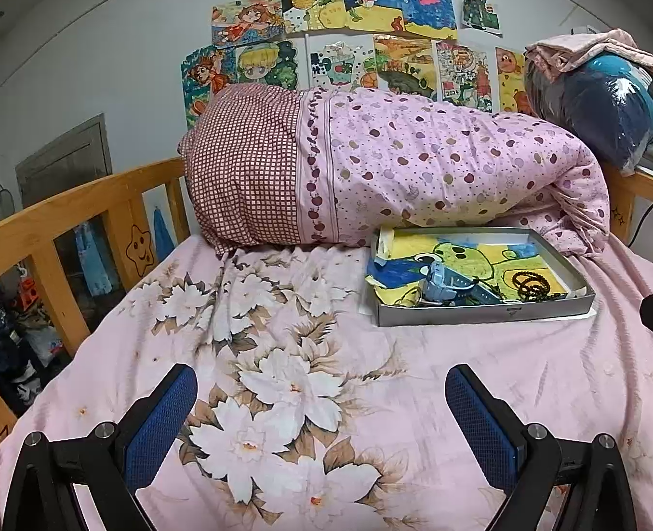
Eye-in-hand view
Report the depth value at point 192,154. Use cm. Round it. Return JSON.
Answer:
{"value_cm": 56}
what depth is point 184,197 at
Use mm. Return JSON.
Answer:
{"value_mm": 718}
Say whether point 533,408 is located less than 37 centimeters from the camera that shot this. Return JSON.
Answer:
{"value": true}
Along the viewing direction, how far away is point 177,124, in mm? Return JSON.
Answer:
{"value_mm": 1070}
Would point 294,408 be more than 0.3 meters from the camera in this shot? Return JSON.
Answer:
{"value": false}
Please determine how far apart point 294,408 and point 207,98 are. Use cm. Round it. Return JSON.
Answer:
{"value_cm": 124}
